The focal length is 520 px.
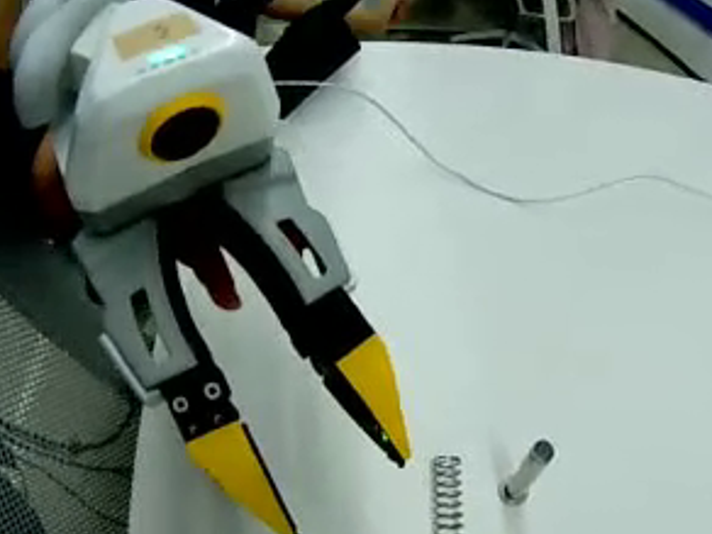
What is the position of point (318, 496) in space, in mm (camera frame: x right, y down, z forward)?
(-23, 124, 262)

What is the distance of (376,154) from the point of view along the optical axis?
0.49 metres

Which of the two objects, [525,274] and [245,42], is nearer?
[245,42]

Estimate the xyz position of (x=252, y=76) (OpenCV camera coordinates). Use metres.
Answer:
(-0.032, -0.058, 0.147)

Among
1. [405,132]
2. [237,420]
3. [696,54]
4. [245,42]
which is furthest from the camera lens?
[696,54]

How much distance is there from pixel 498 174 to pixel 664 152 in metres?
0.24

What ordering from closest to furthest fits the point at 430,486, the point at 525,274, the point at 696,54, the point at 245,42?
the point at 245,42
the point at 430,486
the point at 525,274
the point at 696,54

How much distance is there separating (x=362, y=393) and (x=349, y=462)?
117 millimetres

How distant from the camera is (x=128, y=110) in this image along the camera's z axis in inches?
5.01

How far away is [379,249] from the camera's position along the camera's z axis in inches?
15.65

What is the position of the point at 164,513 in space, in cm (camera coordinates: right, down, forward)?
(-11.3, 13.4, 25.4)

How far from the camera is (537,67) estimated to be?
669mm

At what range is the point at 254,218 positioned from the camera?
0.627 ft

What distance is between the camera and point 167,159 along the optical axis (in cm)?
15.0

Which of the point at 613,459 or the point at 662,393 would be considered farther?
the point at 662,393

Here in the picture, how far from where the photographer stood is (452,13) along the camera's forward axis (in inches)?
110.36

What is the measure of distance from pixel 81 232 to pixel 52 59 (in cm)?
6.6

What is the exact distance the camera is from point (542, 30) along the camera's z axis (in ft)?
7.09

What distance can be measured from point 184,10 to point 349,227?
0.28 meters

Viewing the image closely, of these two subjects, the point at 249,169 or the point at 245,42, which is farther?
the point at 249,169

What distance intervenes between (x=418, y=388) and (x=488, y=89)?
442 millimetres

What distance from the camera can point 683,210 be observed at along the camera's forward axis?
0.45m

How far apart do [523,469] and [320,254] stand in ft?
0.48
